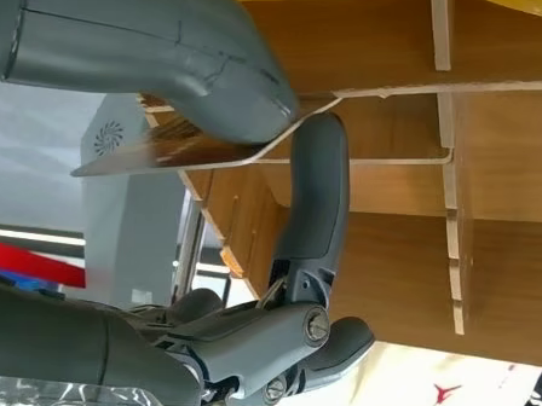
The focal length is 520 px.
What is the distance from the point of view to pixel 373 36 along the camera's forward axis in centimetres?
15.0

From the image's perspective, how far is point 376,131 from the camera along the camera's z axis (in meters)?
0.16

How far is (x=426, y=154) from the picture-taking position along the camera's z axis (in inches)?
6.07

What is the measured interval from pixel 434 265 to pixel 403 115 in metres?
0.10

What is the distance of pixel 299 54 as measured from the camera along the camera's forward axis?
0.516 feet

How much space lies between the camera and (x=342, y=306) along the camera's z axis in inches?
9.73

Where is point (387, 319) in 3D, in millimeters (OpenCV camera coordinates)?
(53, 53, 237)

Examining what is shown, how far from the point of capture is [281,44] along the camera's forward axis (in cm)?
16.2

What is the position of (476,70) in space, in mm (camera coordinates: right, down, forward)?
(51, -33, 131)

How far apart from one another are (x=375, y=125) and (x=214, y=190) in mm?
81

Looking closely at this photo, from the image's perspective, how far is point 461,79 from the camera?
0.432ft

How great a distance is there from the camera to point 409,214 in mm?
253

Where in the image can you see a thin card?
(167, 156)
